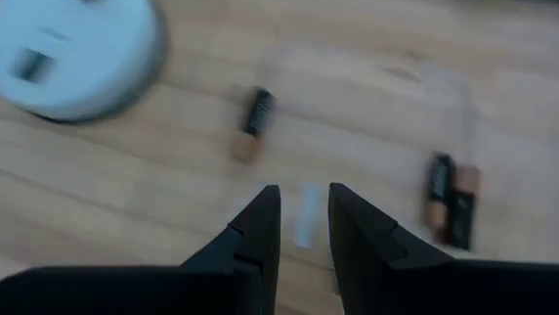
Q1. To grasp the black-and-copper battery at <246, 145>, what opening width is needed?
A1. The black-and-copper battery at <246, 145>: about 16 mm.

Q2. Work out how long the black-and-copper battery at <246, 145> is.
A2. I'd say 50 mm.

